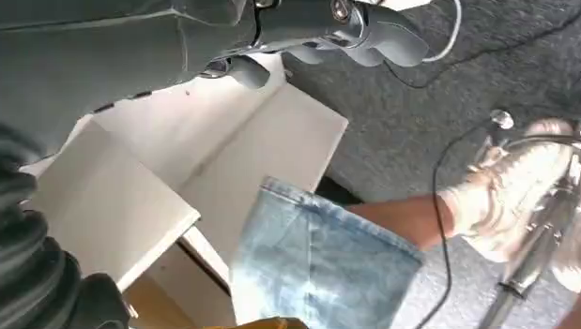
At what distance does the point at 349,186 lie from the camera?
173.3 cm

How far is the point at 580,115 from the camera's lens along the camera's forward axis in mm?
769

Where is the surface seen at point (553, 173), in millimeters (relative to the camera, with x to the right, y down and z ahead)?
(504, 18, 752)

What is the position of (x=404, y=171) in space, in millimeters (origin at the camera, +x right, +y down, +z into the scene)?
(379, 25, 1340)

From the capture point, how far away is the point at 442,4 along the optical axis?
32.78 inches

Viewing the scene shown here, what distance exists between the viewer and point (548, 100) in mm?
803

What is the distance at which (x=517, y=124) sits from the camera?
2.934 ft

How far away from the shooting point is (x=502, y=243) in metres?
0.720

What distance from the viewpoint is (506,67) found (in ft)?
2.688

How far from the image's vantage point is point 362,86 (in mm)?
1179

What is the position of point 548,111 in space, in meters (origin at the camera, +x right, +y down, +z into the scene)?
(0.538, -0.112, 0.818)

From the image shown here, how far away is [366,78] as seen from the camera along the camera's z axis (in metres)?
1.140

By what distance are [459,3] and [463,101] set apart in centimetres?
24.9

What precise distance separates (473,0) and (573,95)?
26.7 centimetres
